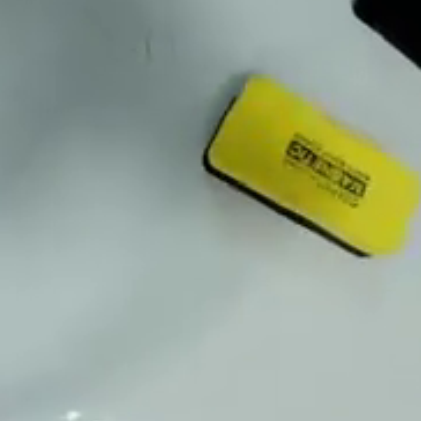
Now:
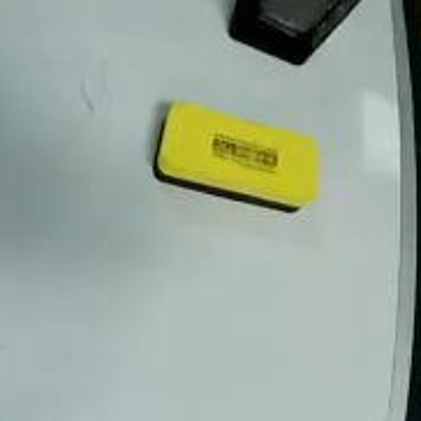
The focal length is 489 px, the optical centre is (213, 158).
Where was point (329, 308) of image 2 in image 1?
[363, 381]
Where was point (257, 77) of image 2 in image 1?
[373, 72]
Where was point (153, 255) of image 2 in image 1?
[174, 261]
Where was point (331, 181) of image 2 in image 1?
out of view
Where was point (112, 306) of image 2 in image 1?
[103, 307]
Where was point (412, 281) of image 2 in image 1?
out of view
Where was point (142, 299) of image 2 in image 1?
[142, 310]
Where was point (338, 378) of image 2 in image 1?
out of view
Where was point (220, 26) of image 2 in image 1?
out of view
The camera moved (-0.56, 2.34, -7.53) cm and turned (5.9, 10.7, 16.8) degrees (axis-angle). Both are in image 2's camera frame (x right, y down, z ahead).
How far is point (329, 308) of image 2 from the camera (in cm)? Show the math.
Match in image 1: (363, 381)
Lens distortion: too large to triangulate
Estimated depth ≈ 32.5 cm
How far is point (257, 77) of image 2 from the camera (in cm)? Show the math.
Match in image 1: (373, 72)
Lens distortion: too large to triangulate
Estimated depth ≈ 38.4 cm
